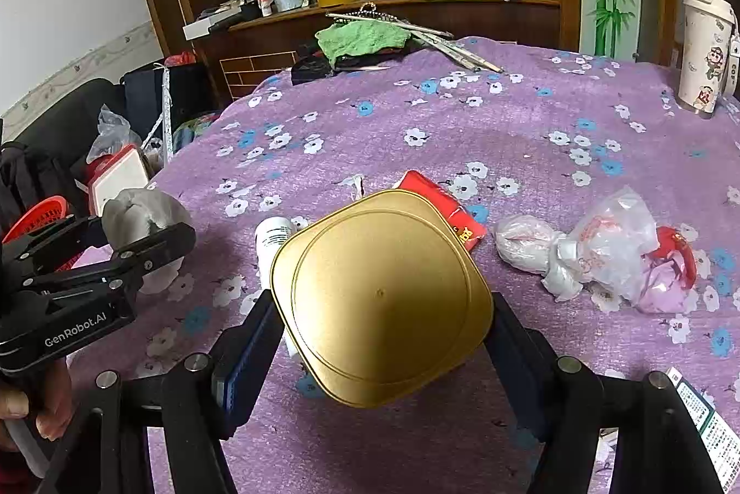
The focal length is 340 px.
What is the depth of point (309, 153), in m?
0.326
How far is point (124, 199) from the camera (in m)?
0.162
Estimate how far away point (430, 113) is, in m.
0.352
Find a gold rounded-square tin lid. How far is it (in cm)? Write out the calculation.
Position in the image: (381, 300)
Edges: (296, 346), (465, 249)
Apparent span = sqrt((465 - 296)^2 + (346 - 249)^2) = 195 px
True span: about 6.1 cm
Distance from the camera = focal length * true span / apparent span = 340 * 6.1 / 195 = 10.6 cm
